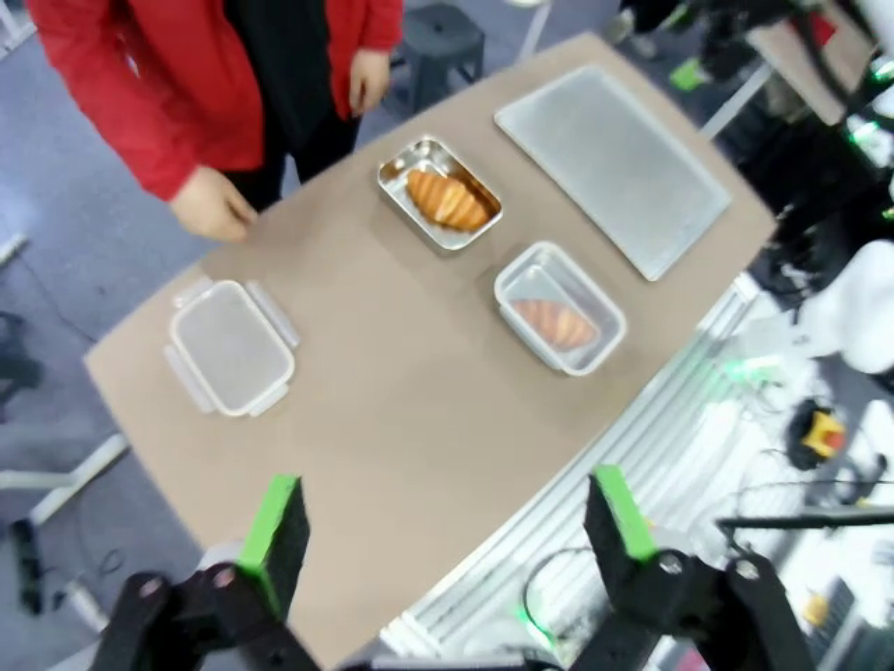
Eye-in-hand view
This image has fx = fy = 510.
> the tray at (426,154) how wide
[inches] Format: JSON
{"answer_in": 4.9}
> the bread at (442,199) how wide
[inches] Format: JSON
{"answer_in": 3.0}
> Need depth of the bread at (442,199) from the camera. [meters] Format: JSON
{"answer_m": 0.751}
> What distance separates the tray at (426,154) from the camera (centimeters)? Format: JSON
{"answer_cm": 78.5}
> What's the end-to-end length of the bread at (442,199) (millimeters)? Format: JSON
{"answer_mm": 127}
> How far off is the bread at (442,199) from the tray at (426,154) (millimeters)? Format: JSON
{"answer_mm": 97}
